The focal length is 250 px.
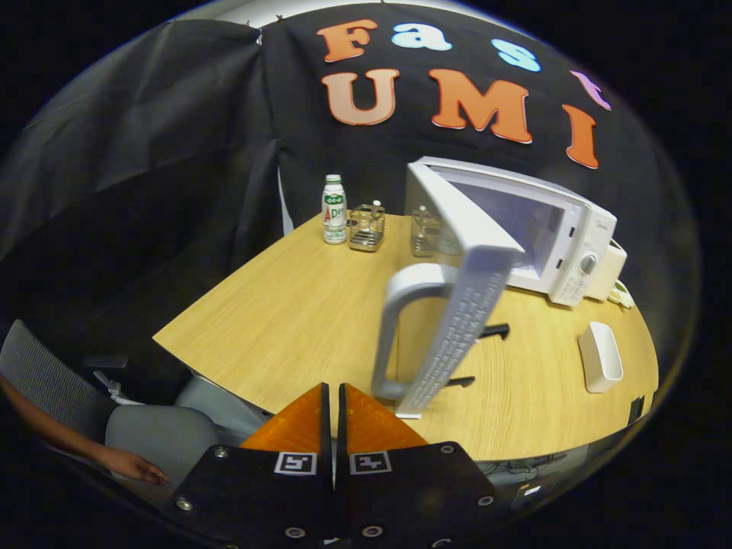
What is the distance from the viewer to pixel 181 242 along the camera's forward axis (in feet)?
2.036

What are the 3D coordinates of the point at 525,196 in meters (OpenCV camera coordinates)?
(0.287, -0.158, 0.354)

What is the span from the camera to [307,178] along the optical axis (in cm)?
95.0

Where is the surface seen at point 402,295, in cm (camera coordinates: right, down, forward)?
(2.2, 1.4, 15.1)

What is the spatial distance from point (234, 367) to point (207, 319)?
139mm

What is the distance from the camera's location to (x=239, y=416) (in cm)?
63.2

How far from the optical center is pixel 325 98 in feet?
2.308

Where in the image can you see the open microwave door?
(445,305)

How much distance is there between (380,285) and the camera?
487 millimetres

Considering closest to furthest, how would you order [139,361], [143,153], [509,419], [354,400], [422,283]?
[354,400] < [422,283] < [509,419] < [143,153] < [139,361]

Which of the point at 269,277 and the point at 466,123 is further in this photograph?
the point at 466,123

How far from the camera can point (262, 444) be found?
69 mm

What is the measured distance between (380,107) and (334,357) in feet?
2.895

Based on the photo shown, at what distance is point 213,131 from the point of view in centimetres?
57.3

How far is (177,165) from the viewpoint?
508mm

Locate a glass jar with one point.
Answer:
[424,231]

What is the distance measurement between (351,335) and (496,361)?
9.23 inches

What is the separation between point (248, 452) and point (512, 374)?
36.9cm

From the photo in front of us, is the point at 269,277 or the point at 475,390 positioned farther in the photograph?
the point at 269,277
